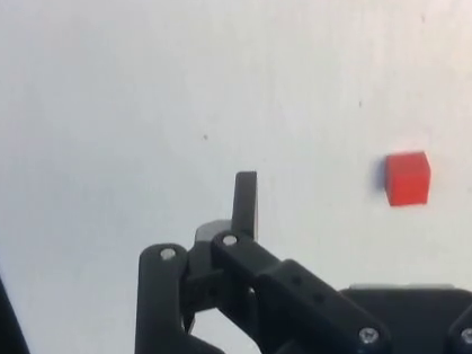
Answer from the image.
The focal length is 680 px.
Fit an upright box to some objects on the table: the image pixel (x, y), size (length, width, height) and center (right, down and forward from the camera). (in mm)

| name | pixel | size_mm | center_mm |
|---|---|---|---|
| red cube | [407, 175] | [32, 29, 28] | [129, 1, 518] |

